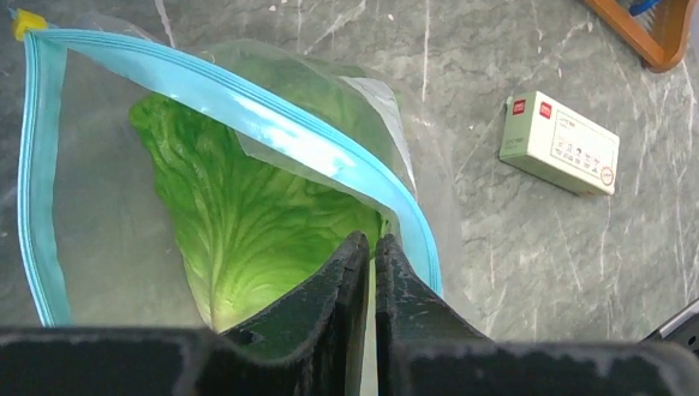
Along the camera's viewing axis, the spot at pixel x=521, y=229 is 433mm out.
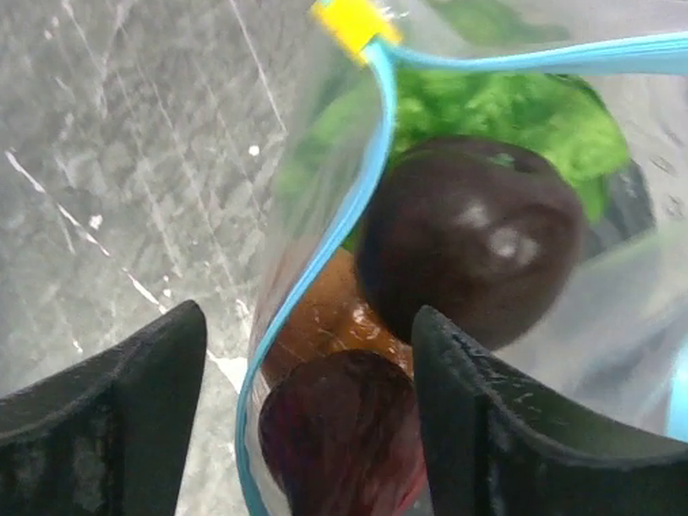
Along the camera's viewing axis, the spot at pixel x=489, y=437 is 77mm out.
